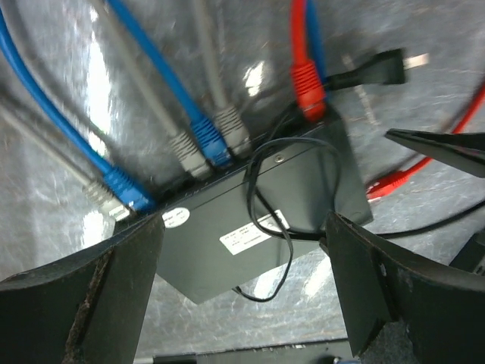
Check whether the blue-cabled plug located at (126,189) sits less than 30 millimetres away from the jaw tips.
a: Yes
b: No
Answer:
b
